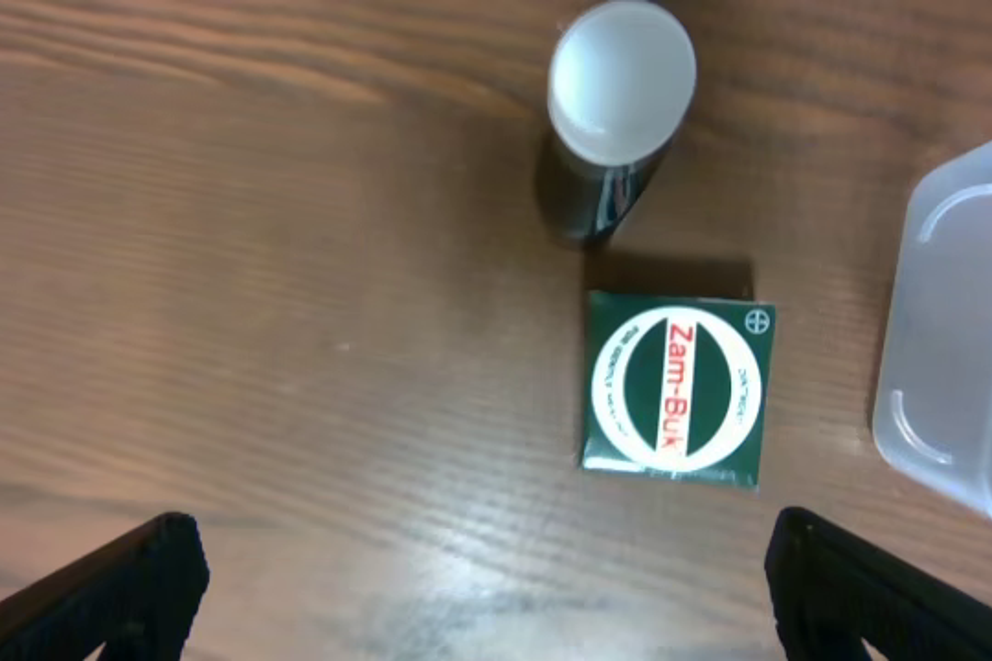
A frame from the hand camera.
Query: How far do I shift left or right to line up with the green Zam-Buk box at x=675, y=390?
Result: right 69 millimetres
Query: if the hand moves 100 millimetres straight ahead, does it still fall short of the white cap at x=618, y=83
Result: no
Query: How much should the claw move across and up or down to aim at the white cap at x=618, y=83?
Result: right 31 millimetres, up 64 millimetres
